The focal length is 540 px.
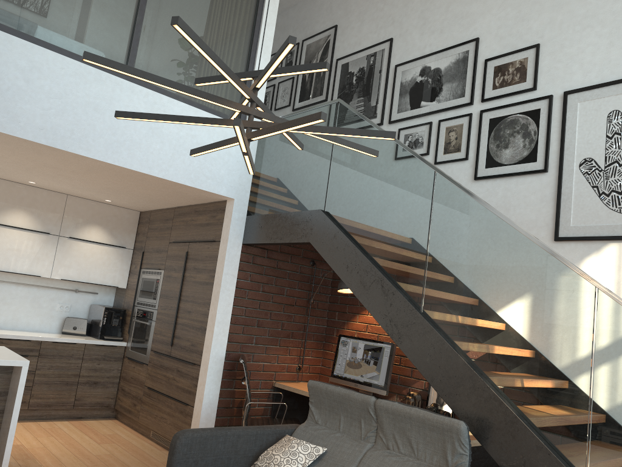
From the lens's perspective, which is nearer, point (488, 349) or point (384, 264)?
point (488, 349)

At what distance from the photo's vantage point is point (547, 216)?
415 centimetres

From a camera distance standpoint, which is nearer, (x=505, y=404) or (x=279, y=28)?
(x=505, y=404)

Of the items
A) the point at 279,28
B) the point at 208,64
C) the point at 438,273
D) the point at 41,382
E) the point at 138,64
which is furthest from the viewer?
the point at 279,28

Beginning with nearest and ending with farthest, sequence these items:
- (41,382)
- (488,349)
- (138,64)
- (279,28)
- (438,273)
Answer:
(488,349), (438,273), (138,64), (41,382), (279,28)

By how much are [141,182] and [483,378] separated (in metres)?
3.35

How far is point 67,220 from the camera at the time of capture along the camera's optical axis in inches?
237

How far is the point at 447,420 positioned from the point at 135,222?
475 centimetres

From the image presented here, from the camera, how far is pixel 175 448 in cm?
318

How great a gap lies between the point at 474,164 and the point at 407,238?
58.6 inches

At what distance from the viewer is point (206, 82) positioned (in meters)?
2.15

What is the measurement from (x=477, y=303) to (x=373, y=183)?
126 cm

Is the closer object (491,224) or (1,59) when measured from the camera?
(491,224)

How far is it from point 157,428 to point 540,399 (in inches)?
149

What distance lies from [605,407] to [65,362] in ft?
16.8

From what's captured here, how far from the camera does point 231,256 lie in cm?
498

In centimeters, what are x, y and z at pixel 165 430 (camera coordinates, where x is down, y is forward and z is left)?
(187, 513, 138)

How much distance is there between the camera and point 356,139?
13.9ft

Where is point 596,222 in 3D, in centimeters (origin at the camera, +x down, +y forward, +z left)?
(-8, 385, -204)

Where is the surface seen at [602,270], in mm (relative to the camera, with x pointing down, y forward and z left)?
(262, 3773, -2040)

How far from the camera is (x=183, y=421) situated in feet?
16.1

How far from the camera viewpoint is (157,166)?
452cm

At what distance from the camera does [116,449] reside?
4924 mm
